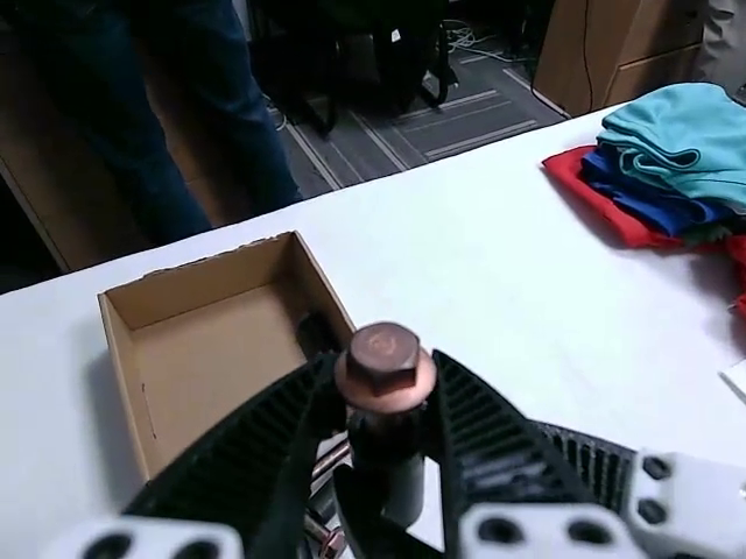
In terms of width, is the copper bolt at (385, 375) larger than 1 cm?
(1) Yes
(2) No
1
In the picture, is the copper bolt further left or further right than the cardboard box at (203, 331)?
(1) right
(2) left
1
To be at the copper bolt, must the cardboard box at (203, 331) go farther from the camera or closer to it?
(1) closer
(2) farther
1
